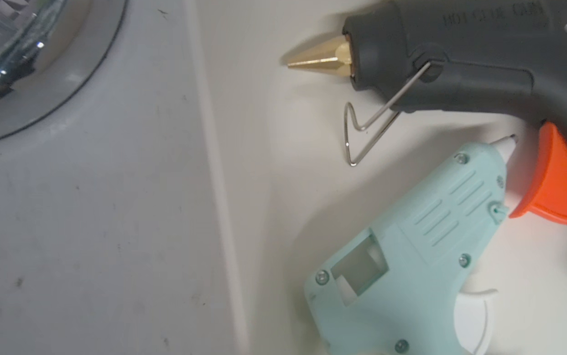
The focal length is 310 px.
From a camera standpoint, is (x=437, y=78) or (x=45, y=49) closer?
(x=437, y=78)

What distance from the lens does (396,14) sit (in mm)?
122

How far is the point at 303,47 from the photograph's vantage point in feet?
0.451

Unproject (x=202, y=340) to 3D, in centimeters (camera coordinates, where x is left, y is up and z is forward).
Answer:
(3.3, -6.4, 13.0)

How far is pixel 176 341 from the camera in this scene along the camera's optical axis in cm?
13.1

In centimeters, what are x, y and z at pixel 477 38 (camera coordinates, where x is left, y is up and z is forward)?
(-7.8, 5.3, 11.7)

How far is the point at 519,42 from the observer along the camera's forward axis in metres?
0.116

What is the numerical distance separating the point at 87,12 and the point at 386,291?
0.155 meters

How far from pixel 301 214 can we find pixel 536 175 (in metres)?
0.110

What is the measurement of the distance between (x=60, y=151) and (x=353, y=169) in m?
0.121

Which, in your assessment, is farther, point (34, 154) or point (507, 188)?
point (34, 154)

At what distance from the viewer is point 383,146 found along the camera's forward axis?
134 millimetres

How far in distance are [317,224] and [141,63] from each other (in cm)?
10.0

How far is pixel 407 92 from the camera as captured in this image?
0.396ft

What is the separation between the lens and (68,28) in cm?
14.4

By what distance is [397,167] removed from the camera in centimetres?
13.3

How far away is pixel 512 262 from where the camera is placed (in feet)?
0.406

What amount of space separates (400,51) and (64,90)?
5.28 inches

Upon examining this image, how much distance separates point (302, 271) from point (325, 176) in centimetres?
4.0

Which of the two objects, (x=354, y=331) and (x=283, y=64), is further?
(x=283, y=64)

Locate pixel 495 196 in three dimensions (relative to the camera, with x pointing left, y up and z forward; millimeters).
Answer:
(-87, -6, 112)
